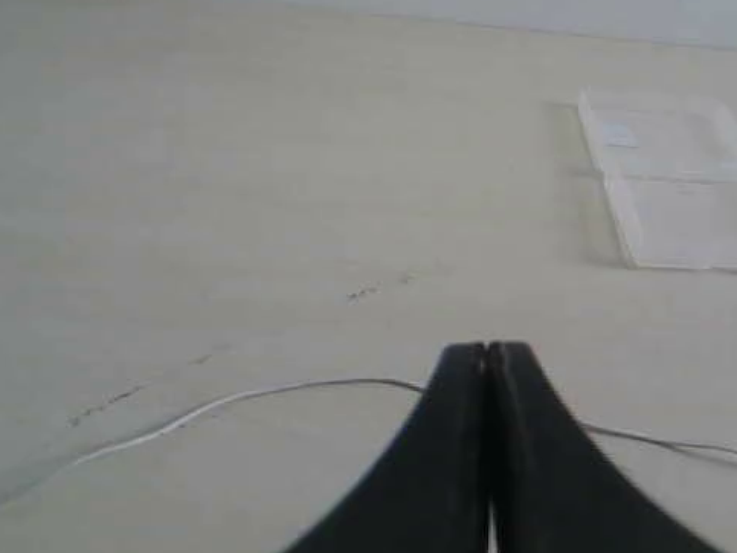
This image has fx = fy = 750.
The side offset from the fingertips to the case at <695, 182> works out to 14.2 cm to the right.
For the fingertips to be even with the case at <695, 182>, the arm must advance 36.9 cm.
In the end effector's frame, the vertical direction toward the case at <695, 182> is down.
